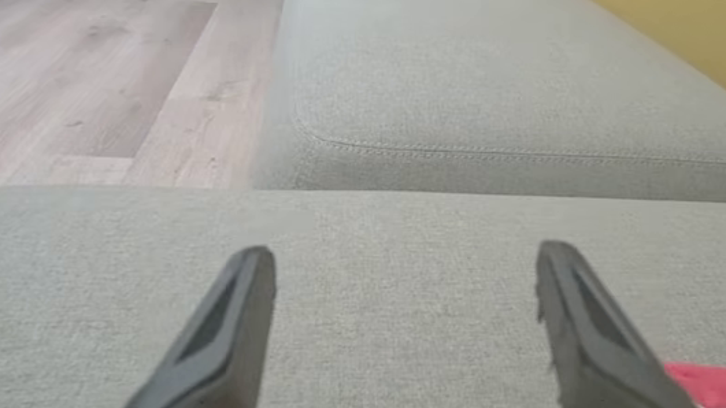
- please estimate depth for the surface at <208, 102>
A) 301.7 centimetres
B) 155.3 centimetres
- B)
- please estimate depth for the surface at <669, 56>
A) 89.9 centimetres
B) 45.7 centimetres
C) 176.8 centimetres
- A)
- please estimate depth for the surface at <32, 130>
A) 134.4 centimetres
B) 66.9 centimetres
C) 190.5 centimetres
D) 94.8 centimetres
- A)
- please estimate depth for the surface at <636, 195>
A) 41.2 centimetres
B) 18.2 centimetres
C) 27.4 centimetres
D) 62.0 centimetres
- D)
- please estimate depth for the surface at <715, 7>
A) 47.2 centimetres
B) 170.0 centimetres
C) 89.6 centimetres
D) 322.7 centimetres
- C)
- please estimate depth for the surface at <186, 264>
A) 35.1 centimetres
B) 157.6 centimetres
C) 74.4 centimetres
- A)
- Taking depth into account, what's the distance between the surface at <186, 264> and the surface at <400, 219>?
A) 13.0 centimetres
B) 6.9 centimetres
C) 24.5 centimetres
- A)
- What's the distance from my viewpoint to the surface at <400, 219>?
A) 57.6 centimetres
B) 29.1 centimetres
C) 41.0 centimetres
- C)
